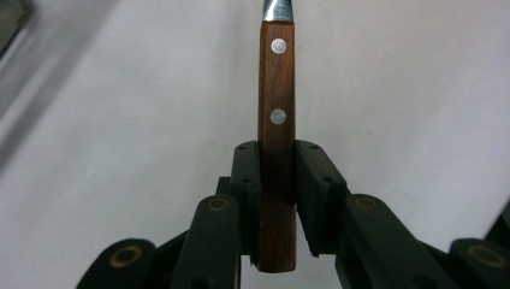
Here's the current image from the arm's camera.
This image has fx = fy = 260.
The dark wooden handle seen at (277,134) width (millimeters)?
11 mm.
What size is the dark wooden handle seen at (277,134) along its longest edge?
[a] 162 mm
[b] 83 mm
b
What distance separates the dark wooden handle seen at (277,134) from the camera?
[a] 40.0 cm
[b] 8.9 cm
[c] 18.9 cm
b
